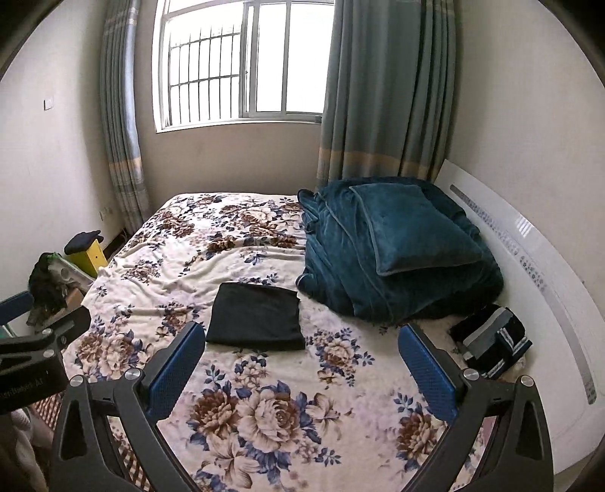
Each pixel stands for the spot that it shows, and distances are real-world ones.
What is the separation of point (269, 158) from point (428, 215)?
1227 millimetres

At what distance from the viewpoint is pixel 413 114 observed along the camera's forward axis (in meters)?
1.208

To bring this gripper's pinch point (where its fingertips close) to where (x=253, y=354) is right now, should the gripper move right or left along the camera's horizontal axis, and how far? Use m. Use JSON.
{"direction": "left", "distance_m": 0.135}

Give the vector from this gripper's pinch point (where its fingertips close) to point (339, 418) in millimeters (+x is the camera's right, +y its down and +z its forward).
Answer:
(113, 406, 388)

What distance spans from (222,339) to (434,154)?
5.636 feet

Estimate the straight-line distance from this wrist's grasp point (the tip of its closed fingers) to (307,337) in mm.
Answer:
649

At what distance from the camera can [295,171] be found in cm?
167.3

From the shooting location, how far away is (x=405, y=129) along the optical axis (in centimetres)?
128.3

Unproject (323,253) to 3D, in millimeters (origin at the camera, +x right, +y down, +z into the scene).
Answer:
(108, -10, 965)

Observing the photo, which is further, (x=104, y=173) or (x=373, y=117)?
(x=104, y=173)

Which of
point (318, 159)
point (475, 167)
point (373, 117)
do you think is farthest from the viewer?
point (318, 159)

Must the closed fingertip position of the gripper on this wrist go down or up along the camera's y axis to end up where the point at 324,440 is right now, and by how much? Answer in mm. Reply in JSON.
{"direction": "down", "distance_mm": 443}

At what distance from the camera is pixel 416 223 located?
2.612 feet

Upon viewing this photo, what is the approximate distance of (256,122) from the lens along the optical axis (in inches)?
58.29

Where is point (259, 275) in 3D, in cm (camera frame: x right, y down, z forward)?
(-15.1, 8.1, 94.3)

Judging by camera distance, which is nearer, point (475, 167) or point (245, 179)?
point (475, 167)

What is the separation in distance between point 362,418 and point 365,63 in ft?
5.832

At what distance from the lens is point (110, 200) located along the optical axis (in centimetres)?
186.3

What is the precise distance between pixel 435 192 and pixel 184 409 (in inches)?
58.37

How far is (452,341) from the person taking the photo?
2.328 ft

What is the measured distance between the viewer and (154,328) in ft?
2.293

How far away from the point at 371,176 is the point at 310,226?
736 mm

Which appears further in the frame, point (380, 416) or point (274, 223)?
point (274, 223)

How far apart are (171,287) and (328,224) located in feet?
2.397

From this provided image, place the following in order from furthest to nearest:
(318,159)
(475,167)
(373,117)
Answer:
1. (318,159)
2. (373,117)
3. (475,167)

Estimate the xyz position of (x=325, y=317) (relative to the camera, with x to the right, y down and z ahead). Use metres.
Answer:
(0.100, 0.218, 0.802)

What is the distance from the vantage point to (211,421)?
483 mm
